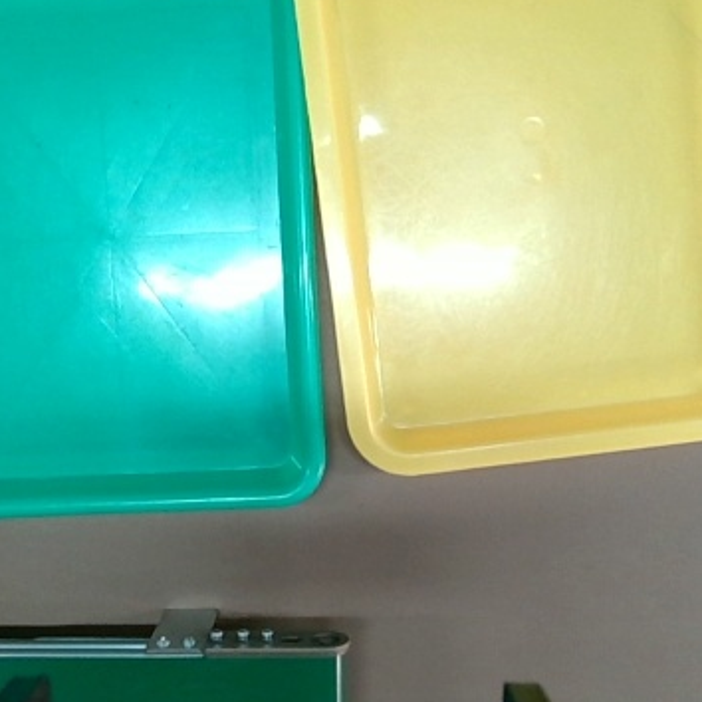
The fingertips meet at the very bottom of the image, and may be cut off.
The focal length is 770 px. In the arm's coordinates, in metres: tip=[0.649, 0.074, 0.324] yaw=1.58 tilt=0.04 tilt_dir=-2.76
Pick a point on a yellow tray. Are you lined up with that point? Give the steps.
Yellow tray: pixel (548, 121)
Going straight down, the gripper lands at: (318, 478)
Offset right in the picture ≈ 0.143 m
Offset up in the picture ≈ 0.214 m
Picture right, in the arm's axes = (cos(yaw), sin(yaw)) = (cos(1.58), sin(1.58)) = (-0.009, 1.000)
Picture up, in the arm's axes = (-sin(yaw), cos(yaw)) = (-1.000, -0.009)
Move = offset right × picture right + offset up × picture up = 0.143 × (-0.009, 1.000) + 0.214 × (-1.000, -0.009) = (-0.215, 0.141) m
Goal = tip + move = (0.649, 0.074) + (-0.215, 0.141) = (0.434, 0.215) m
Length of the move = √((-0.215)² + 0.141²) = 0.257 m
Lined up (within 0.02 m)? 0.257 ≥ 0.02, so no
